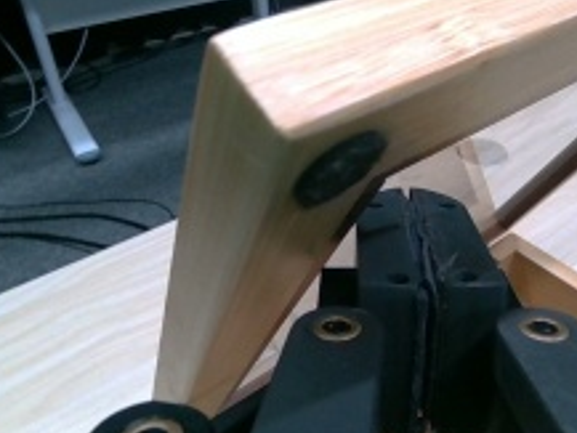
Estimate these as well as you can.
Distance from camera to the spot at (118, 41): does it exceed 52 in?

Yep.

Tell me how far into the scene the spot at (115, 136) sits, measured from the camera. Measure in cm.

184.1

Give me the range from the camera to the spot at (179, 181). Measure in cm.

164.0

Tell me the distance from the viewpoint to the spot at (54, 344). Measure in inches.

15.4

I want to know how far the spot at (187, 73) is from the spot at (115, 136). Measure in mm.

482

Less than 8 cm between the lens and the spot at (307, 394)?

Yep.

